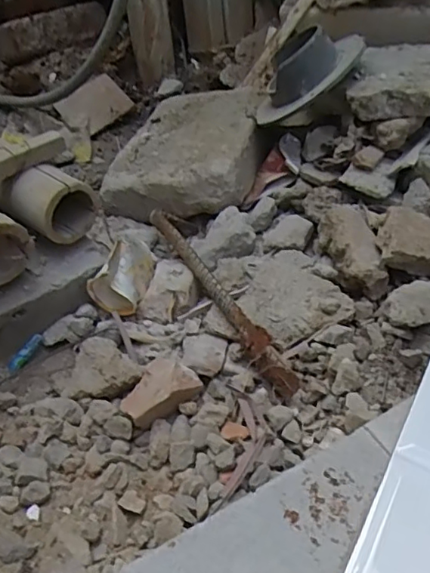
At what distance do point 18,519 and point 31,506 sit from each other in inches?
0.56

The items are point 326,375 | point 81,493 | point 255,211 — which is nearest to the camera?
point 81,493

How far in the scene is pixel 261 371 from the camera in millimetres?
562

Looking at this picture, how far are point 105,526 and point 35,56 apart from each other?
0.917 meters

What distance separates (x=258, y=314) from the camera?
615 mm

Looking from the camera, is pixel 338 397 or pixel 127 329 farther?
pixel 127 329

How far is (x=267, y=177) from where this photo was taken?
78.4 cm

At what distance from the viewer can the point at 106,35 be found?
845mm

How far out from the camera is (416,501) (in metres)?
0.413

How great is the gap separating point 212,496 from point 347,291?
276mm

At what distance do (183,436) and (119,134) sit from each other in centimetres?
63.9

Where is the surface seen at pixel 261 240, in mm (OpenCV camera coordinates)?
(61, -60, 732)

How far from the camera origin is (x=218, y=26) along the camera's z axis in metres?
1.030

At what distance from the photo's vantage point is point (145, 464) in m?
0.534

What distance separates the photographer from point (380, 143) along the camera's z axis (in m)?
0.708

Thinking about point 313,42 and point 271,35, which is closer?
point 313,42

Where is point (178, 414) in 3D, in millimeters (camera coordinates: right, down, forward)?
(-37, 130, 561)

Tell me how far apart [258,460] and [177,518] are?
91 mm

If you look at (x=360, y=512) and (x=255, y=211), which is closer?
(x=360, y=512)

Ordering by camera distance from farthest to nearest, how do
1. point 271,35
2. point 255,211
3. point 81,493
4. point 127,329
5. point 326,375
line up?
point 271,35, point 255,211, point 127,329, point 326,375, point 81,493

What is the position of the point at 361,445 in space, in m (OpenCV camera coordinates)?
(0.120, 0.131, 0.453)

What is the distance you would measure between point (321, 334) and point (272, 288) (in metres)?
0.078

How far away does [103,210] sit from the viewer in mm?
786
